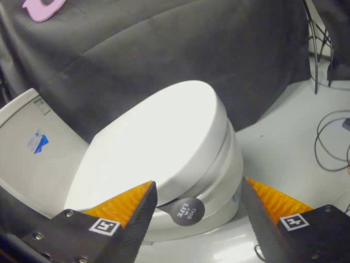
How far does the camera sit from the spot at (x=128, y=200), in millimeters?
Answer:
I'd estimate 111 mm.
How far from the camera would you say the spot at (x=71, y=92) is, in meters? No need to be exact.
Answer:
Roughly 0.69 m.
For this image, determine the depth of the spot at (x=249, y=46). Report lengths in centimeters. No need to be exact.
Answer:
Somewhere near 53 cm.
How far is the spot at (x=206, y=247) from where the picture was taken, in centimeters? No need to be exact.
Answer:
34 cm or so.
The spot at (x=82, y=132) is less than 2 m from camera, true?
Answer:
yes
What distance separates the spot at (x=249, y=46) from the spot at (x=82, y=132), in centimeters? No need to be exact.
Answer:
It's about 95 cm.
